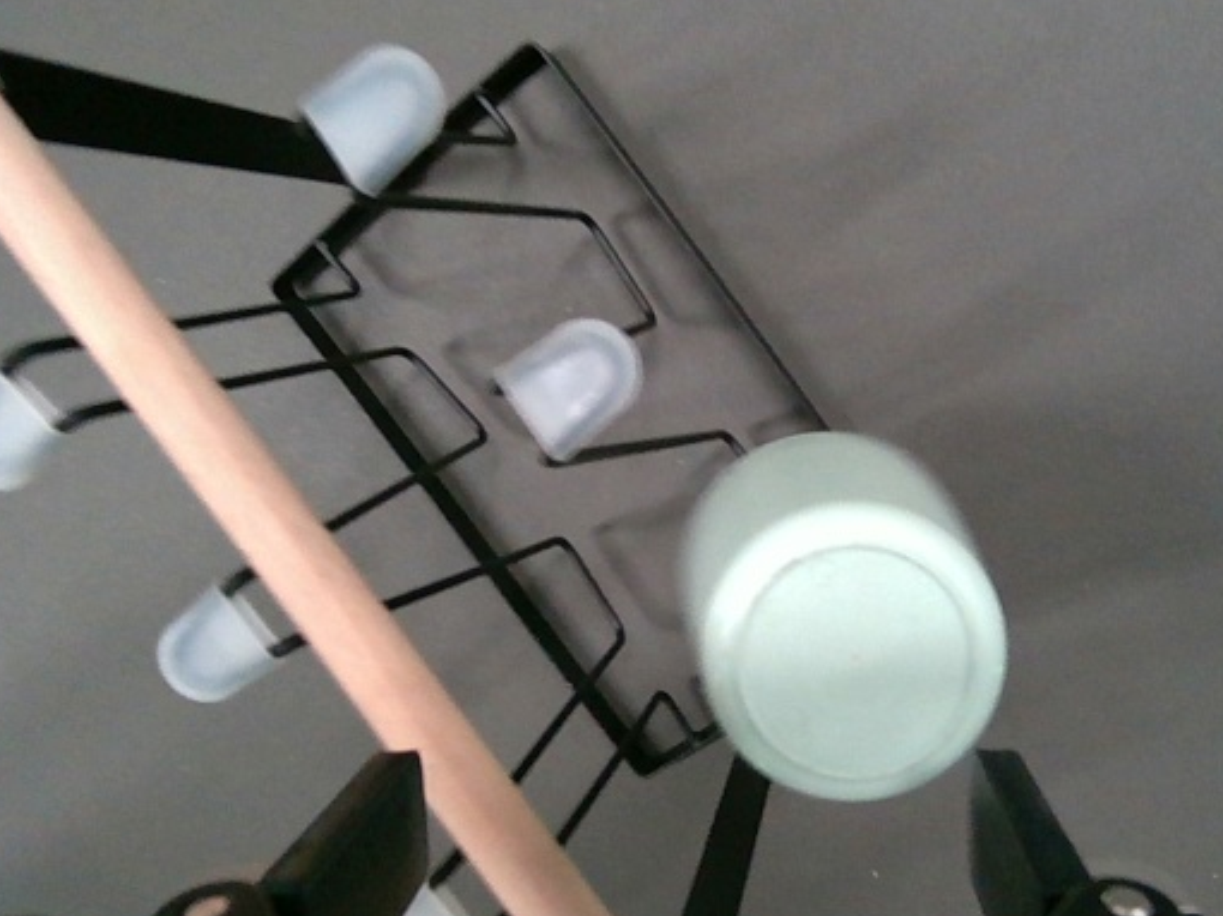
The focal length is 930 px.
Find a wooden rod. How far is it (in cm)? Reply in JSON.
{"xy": [17, 188], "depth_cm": 15.5}
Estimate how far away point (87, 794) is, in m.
0.394
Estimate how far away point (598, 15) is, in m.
0.308
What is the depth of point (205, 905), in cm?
10.5
